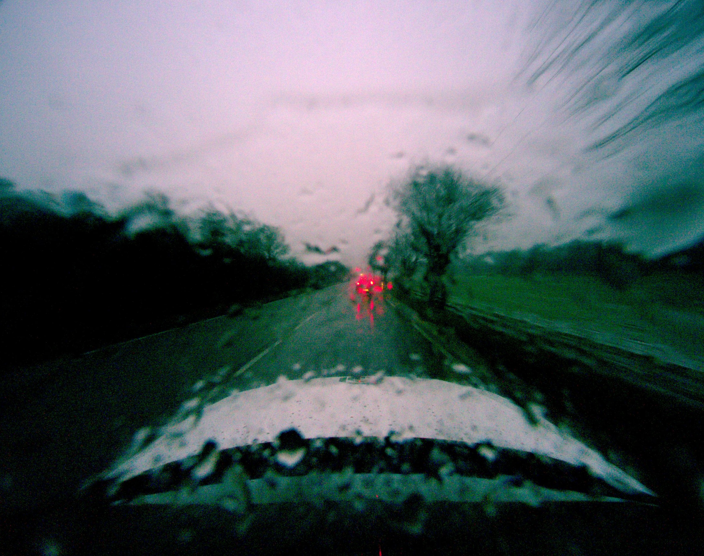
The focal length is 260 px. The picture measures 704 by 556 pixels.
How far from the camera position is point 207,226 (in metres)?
18.8

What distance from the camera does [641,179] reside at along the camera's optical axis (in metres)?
6.33

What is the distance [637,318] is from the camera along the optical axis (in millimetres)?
20006

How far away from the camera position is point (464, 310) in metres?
24.9

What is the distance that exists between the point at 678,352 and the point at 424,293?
14.3 m

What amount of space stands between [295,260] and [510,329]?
62.3m

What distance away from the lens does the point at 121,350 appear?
227 inches

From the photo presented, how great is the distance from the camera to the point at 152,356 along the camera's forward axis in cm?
526

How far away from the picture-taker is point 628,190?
5763 millimetres

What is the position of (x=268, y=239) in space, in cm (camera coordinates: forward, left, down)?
(4332, 1455, -600)

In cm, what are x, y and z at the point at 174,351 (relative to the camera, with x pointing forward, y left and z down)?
(572, 396, 161)

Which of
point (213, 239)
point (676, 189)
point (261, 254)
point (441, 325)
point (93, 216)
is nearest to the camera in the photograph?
point (676, 189)

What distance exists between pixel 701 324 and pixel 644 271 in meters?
22.2

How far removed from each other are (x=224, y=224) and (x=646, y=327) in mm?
30534

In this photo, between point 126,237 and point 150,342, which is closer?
point 150,342

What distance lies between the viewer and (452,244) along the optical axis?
19.3 meters

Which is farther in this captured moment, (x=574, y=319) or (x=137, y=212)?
(x=574, y=319)

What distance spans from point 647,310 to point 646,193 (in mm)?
27890

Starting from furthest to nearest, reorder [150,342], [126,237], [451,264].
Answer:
1. [451,264]
2. [126,237]
3. [150,342]

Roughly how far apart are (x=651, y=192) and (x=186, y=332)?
11536 mm

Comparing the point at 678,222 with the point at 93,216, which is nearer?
the point at 678,222

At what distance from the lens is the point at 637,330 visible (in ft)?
53.0

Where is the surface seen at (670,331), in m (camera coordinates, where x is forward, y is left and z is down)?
(15.87, -18.88, 3.25)
